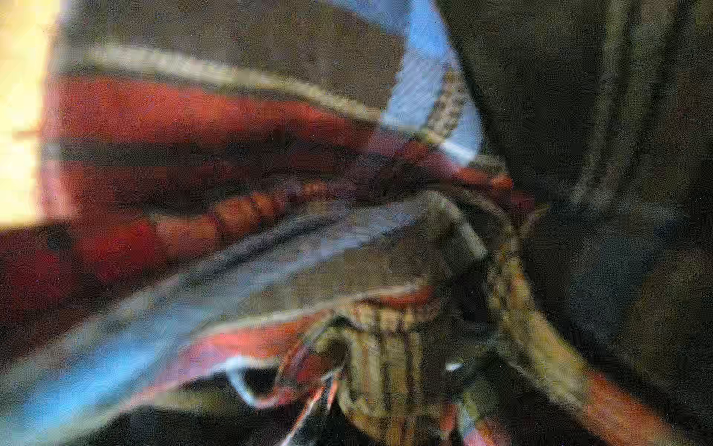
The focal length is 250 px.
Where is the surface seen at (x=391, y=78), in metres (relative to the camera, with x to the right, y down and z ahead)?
(0.008, -0.032, 0.059)

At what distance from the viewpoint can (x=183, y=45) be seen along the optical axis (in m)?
0.045

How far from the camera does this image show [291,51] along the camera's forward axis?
0.051 meters

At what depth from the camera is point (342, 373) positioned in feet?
0.244

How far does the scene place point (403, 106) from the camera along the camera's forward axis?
6.2cm

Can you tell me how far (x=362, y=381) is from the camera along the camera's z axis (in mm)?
67

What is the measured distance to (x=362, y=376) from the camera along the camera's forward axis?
0.068m

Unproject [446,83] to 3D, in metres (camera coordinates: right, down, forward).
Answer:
(0.021, -0.032, 0.061)

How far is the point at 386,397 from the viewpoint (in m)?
0.066

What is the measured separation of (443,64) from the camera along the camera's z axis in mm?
60

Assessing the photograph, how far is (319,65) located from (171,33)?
27 millimetres

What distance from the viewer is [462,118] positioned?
2.50 inches

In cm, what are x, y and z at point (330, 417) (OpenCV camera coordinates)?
(-0.9, 5.8, 7.9)
